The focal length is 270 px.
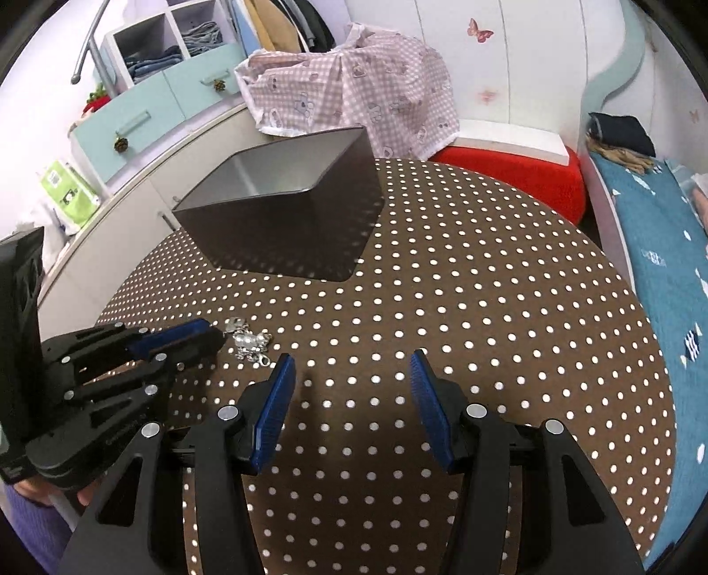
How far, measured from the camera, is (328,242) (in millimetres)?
153

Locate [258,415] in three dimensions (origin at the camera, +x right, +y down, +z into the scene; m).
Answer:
(-0.029, 0.038, 0.077)

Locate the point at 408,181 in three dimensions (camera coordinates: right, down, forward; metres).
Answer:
(0.054, -0.105, 0.233)

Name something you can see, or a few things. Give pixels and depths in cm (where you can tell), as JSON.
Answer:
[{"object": "round table", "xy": [487, 310], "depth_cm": 13.6}, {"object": "bracelet", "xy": [248, 343]}, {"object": "red stool", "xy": [518, 173], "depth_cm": 89.5}, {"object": "bed", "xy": [664, 248]}]

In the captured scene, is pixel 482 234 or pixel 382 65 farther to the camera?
pixel 382 65

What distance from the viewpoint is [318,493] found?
0.101 metres

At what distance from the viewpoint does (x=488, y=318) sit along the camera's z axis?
0.133 meters

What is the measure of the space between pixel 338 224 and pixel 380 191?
77mm

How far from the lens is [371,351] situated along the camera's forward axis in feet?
0.462

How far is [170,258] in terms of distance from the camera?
0.281 metres

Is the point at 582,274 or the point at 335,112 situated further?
the point at 335,112

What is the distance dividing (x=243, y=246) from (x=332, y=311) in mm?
82

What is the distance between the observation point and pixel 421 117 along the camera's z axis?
0.874 meters

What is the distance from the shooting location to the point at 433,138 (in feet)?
3.136

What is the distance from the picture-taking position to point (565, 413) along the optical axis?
0.089 m

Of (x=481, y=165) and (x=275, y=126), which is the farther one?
(x=481, y=165)

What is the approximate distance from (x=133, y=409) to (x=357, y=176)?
0.182 metres

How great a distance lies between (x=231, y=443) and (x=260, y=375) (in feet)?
0.281
